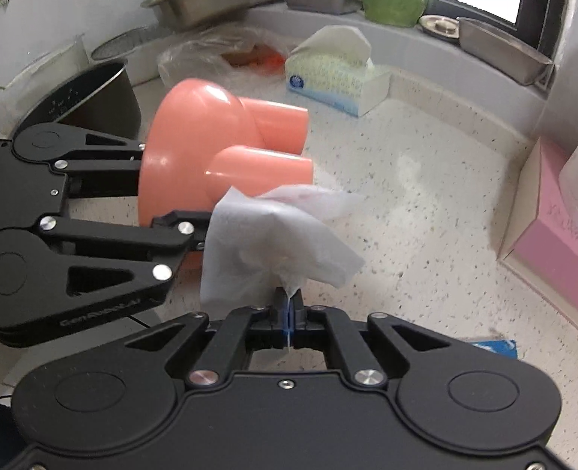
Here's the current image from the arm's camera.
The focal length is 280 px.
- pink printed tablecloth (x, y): Not found
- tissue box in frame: Yes
